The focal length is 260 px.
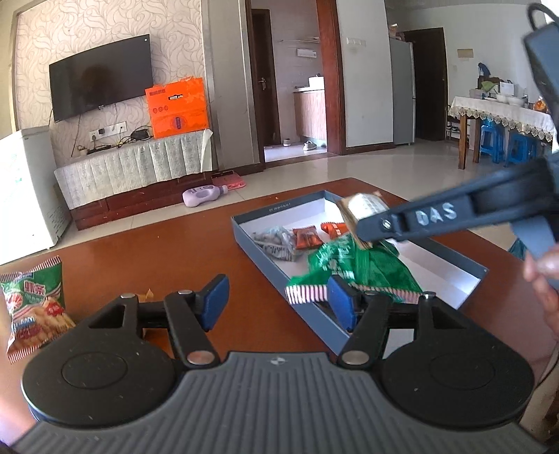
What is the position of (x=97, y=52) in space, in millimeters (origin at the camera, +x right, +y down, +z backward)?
(-1479, -1358, -1380)

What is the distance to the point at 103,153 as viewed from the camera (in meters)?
1.543

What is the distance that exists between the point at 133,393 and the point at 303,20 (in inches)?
175.14

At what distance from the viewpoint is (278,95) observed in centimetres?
352.0

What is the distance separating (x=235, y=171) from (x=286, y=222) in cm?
202.9

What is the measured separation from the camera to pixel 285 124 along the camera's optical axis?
147.37 inches

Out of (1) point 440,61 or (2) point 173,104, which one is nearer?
(2) point 173,104

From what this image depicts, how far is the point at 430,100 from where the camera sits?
3573 millimetres

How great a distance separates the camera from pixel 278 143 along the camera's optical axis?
12.402 feet

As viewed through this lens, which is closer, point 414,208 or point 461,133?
point 414,208

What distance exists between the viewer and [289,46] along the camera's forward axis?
328.1 centimetres

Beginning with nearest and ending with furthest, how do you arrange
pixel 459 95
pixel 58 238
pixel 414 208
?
1. pixel 414 208
2. pixel 58 238
3. pixel 459 95

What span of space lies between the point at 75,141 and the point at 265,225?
2243mm

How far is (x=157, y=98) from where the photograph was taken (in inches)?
58.89

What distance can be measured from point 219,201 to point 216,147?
642mm

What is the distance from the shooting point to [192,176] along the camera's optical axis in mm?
1847

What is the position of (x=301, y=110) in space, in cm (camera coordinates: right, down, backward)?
(31.6, -158.5, -353.1)

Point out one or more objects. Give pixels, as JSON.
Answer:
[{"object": "green-and-red chip bag", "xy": [35, 304]}]
